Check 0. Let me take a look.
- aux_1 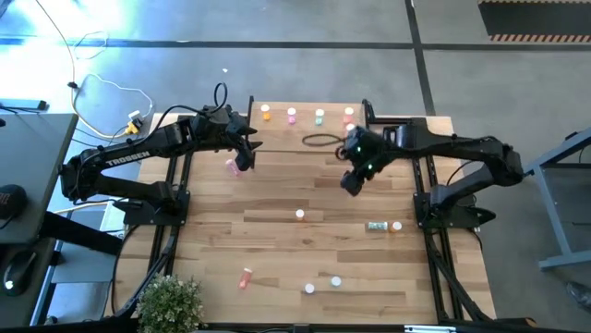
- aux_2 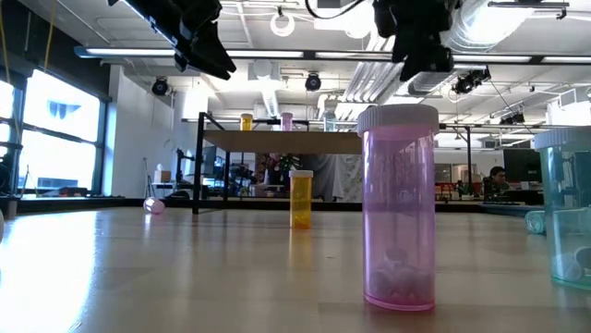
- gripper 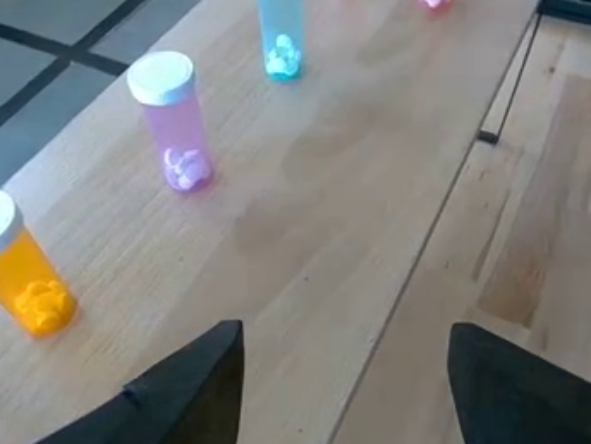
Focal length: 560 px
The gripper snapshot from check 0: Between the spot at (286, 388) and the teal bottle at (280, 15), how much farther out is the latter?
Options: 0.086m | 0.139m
0.086m
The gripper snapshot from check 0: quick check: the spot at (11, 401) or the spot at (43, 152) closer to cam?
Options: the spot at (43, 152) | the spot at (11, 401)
the spot at (11, 401)
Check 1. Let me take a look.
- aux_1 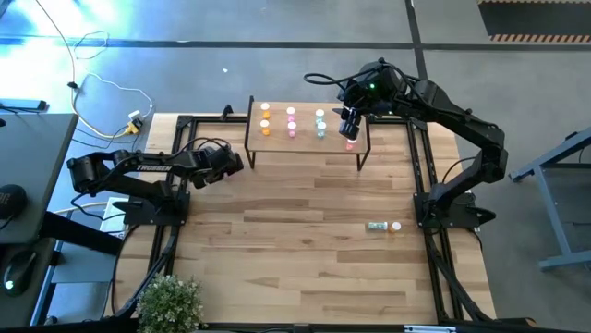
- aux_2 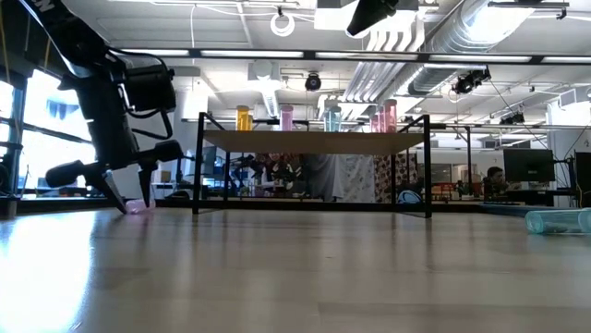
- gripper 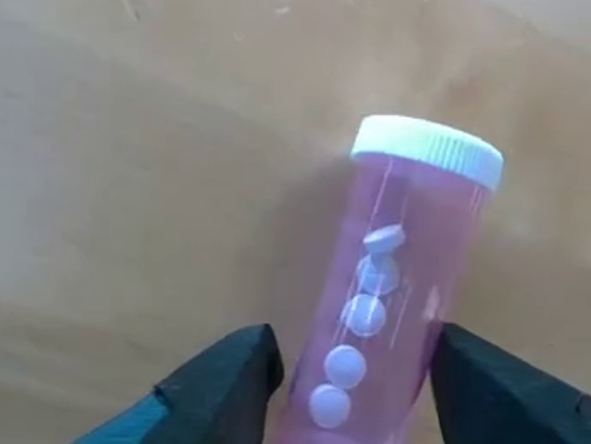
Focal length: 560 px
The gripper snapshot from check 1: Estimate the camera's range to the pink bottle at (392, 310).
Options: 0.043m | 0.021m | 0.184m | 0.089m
0.089m
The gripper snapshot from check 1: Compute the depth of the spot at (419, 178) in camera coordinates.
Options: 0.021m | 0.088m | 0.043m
0.088m
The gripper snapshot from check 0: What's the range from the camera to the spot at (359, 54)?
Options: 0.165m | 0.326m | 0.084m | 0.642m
0.326m
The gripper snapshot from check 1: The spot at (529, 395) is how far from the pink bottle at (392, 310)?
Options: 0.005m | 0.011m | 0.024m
0.024m
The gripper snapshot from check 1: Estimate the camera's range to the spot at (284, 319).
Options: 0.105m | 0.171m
0.105m
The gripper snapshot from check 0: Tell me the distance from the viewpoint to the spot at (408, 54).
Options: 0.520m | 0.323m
0.323m
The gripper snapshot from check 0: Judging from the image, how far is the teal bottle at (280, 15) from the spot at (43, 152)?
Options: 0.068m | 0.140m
0.140m
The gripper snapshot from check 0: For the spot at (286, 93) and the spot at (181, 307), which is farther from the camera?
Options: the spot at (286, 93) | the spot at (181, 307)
the spot at (286, 93)
